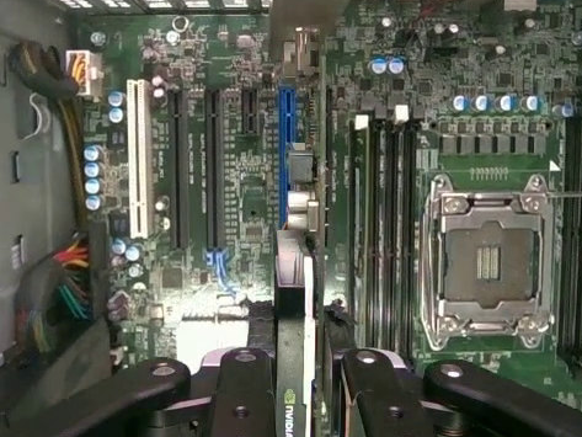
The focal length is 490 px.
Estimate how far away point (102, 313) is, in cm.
26.4
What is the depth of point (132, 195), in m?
0.263
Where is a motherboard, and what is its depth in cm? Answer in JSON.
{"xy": [470, 131], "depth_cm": 27.4}
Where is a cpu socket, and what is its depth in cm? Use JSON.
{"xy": [485, 270], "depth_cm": 27.7}
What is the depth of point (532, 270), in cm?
27.8
